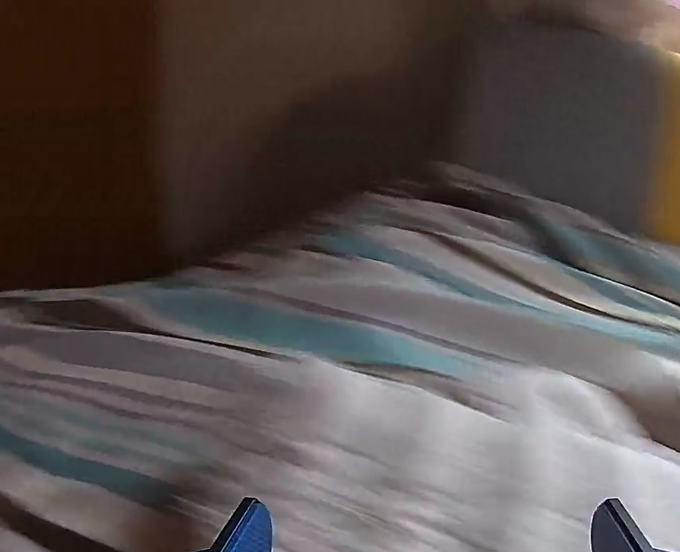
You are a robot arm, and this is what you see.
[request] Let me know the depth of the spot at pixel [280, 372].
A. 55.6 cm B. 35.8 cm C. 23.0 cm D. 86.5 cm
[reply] B.
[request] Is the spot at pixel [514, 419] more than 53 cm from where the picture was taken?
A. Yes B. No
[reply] B.
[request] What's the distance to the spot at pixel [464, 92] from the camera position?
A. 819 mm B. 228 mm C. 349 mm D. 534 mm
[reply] A.
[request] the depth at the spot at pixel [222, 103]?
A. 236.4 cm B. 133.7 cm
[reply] B.
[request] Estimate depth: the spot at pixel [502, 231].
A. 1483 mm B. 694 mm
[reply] B.
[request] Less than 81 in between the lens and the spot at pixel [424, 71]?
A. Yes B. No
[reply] A.
